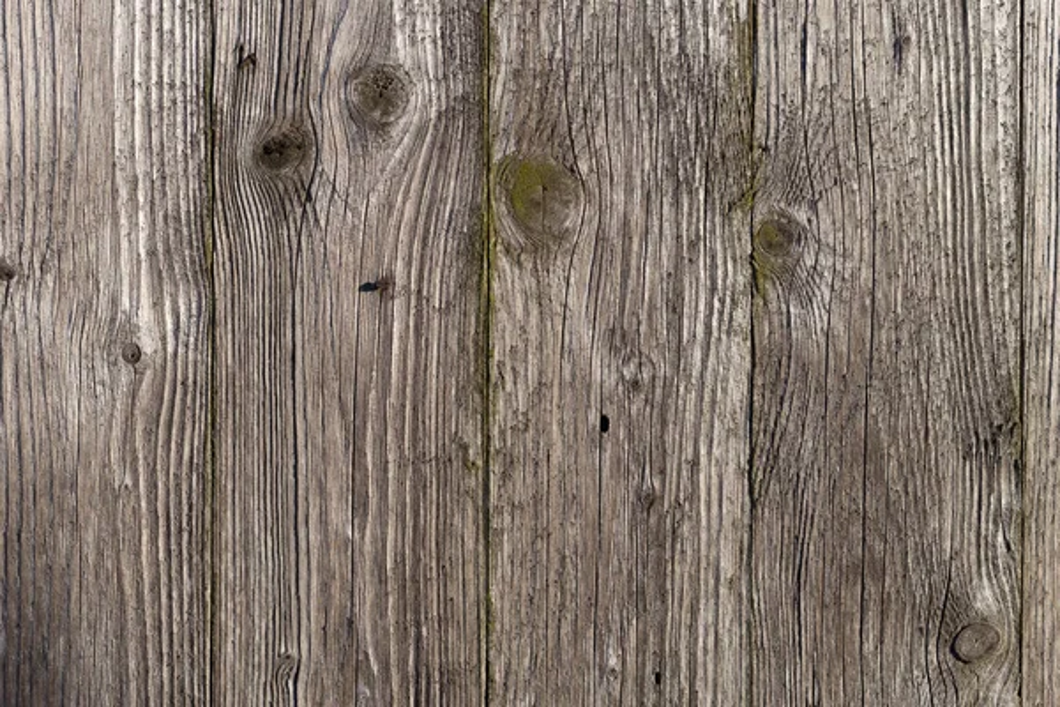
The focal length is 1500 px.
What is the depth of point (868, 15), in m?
0.764
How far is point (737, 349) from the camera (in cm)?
77.3
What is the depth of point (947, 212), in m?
0.764
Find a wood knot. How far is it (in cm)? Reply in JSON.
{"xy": [537, 200], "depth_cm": 77.6}
